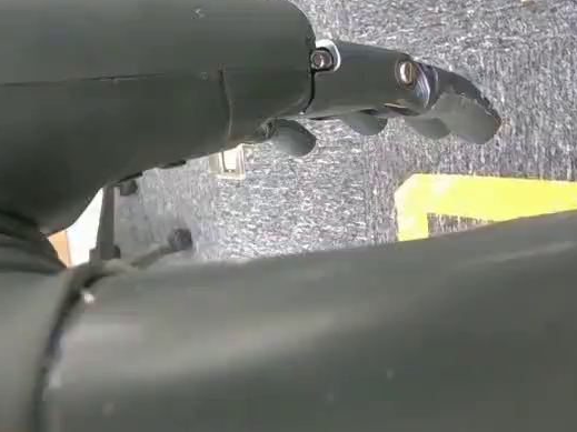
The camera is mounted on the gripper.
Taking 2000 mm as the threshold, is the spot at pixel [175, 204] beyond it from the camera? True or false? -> False
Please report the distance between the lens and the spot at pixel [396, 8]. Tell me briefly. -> Around 633 mm.
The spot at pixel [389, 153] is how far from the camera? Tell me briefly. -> Around 668 mm.
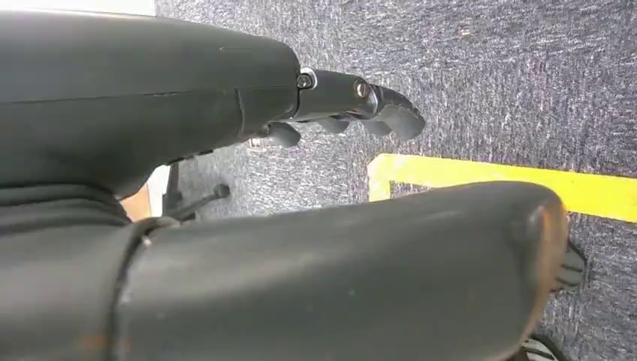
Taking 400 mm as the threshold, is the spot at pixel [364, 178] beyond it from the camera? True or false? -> True
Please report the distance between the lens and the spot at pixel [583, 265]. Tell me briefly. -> Around 435 mm.
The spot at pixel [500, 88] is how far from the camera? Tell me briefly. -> Around 484 mm.
